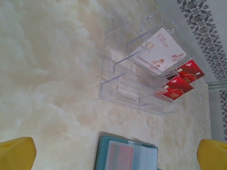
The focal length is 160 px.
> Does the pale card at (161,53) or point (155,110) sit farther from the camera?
point (155,110)
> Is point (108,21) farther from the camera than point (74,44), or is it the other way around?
point (108,21)
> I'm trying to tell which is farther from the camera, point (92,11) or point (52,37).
point (92,11)
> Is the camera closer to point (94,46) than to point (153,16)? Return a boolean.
true
